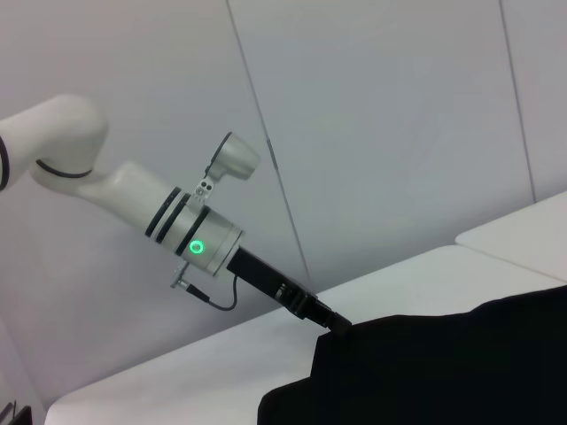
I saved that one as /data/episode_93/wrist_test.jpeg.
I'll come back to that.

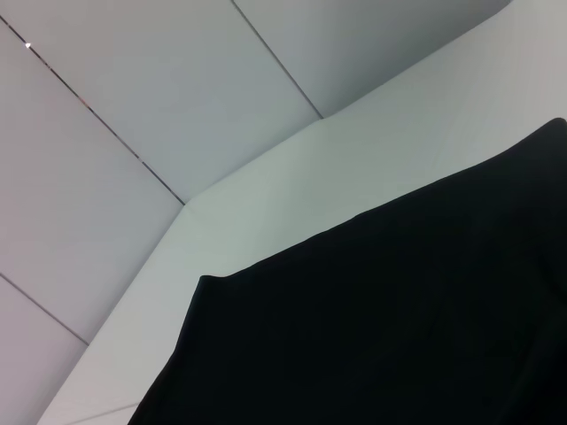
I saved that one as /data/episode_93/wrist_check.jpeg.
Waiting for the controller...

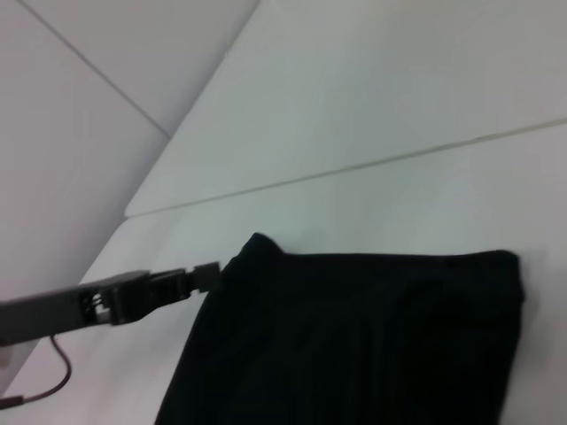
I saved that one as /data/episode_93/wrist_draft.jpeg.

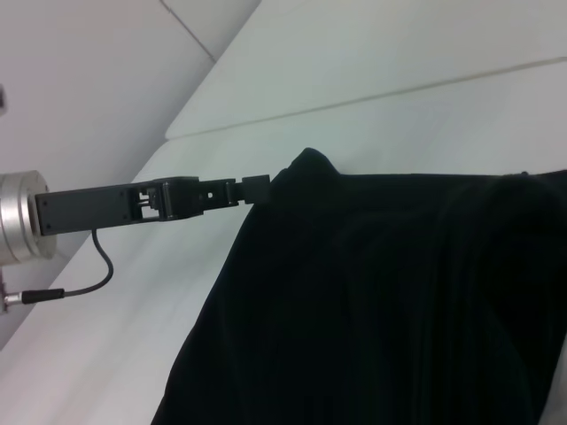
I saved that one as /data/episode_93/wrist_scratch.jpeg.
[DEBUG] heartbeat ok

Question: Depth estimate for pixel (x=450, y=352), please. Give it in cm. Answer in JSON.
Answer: {"estimate_cm": 25.3}

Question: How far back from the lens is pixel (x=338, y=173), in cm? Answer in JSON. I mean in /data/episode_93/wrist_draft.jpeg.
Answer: {"estimate_cm": 48.9}

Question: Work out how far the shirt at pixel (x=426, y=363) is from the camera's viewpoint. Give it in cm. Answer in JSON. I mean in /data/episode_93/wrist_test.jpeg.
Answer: {"estimate_cm": 50.9}

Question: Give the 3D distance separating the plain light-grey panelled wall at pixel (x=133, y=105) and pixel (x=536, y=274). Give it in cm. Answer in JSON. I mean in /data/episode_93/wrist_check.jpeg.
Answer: {"estimate_cm": 88.5}

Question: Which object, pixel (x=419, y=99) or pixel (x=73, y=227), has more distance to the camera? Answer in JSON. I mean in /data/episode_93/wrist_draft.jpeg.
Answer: {"estimate": "pixel (x=73, y=227)"}

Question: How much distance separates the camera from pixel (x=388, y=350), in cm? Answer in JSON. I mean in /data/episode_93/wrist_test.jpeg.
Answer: {"estimate_cm": 54.7}

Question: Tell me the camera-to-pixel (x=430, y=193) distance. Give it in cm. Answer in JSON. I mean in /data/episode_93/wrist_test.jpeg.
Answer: {"estimate_cm": 84.2}

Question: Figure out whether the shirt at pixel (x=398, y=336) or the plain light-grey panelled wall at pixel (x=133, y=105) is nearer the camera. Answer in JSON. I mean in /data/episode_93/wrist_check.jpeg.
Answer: {"estimate": "shirt"}

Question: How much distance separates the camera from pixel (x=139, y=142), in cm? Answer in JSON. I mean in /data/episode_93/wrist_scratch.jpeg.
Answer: {"estimate_cm": 83.6}

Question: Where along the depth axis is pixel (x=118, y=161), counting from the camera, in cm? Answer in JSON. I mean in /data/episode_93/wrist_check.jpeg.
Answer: {"estimate_cm": 111.4}

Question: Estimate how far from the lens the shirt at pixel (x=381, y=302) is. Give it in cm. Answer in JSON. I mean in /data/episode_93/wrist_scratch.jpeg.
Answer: {"estimate_cm": 30.2}

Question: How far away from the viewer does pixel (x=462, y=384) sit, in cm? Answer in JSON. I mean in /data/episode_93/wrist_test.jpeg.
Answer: {"estimate_cm": 46.5}

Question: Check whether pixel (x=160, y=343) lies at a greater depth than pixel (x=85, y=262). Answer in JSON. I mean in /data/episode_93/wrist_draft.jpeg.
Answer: {"estimate": false}

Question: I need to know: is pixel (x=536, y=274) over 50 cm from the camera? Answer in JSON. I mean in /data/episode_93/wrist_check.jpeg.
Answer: {"estimate": false}

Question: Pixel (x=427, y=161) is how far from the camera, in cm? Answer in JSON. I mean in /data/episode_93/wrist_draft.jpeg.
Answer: {"estimate_cm": 41.4}

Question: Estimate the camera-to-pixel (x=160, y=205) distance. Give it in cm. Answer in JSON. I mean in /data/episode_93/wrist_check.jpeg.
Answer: {"estimate_cm": 116.2}

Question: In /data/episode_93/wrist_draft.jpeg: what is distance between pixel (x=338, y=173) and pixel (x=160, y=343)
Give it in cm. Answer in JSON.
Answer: {"estimate_cm": 22.9}

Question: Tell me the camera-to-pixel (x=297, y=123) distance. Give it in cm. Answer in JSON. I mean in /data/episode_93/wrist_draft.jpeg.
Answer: {"estimate_cm": 60.9}

